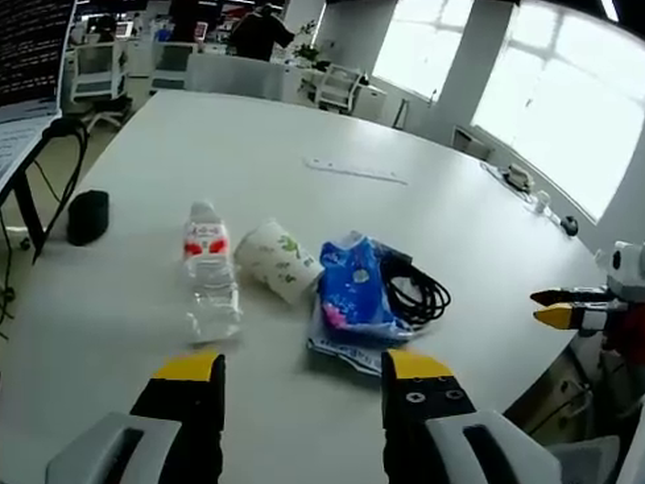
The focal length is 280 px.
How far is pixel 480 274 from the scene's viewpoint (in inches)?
18.90

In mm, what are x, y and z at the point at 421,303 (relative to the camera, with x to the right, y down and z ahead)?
(126, 79, 333)

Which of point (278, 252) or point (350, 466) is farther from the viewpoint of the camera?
point (278, 252)

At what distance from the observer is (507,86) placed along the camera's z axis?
2116 mm

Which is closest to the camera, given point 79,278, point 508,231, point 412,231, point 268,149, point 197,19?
point 79,278

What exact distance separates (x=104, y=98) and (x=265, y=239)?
2.706 m

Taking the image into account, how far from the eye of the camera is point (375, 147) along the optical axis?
88.6 centimetres

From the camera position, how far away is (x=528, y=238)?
77.5cm

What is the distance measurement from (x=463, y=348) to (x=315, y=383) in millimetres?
213

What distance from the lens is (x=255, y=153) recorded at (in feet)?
1.876

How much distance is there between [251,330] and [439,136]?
3.431 meters

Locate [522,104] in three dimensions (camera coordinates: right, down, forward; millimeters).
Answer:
(2043, -1335, 2002)

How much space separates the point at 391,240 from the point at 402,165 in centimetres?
45.2

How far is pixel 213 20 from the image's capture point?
7.509 ft

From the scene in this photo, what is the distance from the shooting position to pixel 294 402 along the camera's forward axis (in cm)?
21.6

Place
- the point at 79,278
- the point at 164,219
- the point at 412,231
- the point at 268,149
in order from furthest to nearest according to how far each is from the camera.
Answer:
the point at 268,149, the point at 412,231, the point at 164,219, the point at 79,278

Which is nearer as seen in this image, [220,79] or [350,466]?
[350,466]

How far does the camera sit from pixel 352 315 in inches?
11.13

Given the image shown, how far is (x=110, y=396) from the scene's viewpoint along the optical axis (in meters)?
0.154

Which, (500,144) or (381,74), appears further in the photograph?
(381,74)

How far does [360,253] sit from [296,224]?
12.1 cm

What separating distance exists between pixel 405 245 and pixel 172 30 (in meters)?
3.047

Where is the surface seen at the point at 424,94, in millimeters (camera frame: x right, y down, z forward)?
(1412, -1980, 3231)
